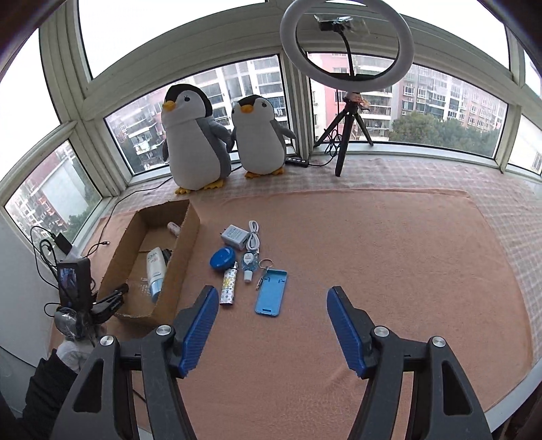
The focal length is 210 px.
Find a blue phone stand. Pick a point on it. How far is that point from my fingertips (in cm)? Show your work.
Where the fingertips would meet: pixel (273, 292), depth: about 12.9 cm
Blue phone stand: pixel (271, 296), depth: about 31.7 cm
Ahead = object depth - fingertip depth = 31.7 - 12.9 = 18.8 cm
Right of the fingertips: about -0.2 cm
Down from the fingertips: about 5.9 cm
Straight-line distance = sqrt(ahead^2 + right^2 + down^2) = sqrt(18.8^2 + (-0.2)^2 + 5.9^2) = 19.7 cm
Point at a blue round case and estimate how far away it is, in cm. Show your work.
Position in the image: (222, 258)
Edges: (212, 269), (235, 251)
Apparent size = sqrt((235 - 212)^2 + (269 - 251)^2) = 29 px
Physical size: about 5.1 cm
Depth = focal length * physical size / apparent size = 210 * 5.1 / 29 = 36.9 cm
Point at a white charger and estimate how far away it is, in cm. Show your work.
Position in the image: (234, 236)
Edges: (230, 246), (239, 227)
Apparent size = sqrt((239 - 230)^2 + (246 - 227)^2) = 21 px
Physical size: about 3.9 cm
Depth = focal length * physical size / apparent size = 210 * 3.9 / 21 = 39.0 cm
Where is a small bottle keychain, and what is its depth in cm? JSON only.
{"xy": [250, 266], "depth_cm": 34.9}
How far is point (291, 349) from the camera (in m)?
0.261
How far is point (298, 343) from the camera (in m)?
0.266
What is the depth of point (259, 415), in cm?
20.1
